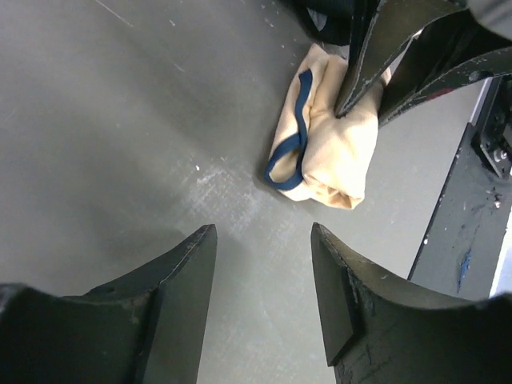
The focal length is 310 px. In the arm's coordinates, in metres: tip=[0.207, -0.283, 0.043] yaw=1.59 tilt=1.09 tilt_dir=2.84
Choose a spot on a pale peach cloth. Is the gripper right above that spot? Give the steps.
Pale peach cloth: pixel (342, 143)
Spot straight below the gripper: (233, 232)
Error right in the image: about 0.053 m
Error up in the image: about 0.051 m
Image right, in the arm's axes = (cos(yaw), sin(yaw)) = (cos(1.59), sin(1.59)) = (-0.019, 1.000)
Image up, in the arm's axes = (-sin(yaw), cos(yaw)) = (-1.000, -0.019)
Move = error right * image right + error up * image up = 0.053 * (-0.019, 1.000) + 0.051 * (-1.000, -0.019) = (-0.052, 0.052) m
Target = tip + move = (0.207, -0.283) + (-0.052, 0.052) = (0.155, -0.231) m
Length of the move = sqrt((-0.052)^2 + 0.052^2) = 0.074 m
Lined up (within 0.02 m)? 0.074 >= 0.02, so no
